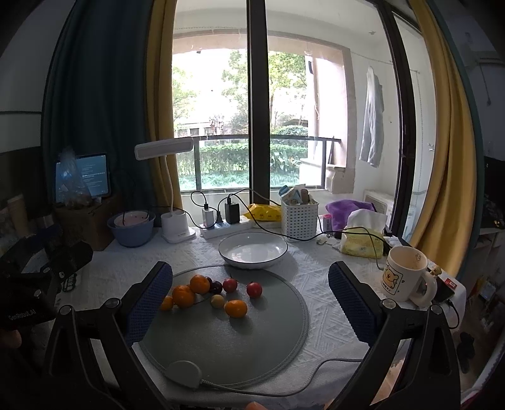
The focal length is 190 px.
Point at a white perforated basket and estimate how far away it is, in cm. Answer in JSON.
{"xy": [299, 218], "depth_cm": 54.2}
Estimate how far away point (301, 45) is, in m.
1.576
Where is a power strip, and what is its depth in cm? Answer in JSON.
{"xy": [223, 228], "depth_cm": 62.1}
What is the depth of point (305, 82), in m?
1.807
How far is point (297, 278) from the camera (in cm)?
39.7
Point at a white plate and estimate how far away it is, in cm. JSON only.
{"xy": [244, 249], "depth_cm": 52.0}
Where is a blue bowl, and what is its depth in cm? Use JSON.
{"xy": [135, 235], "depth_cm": 49.4}
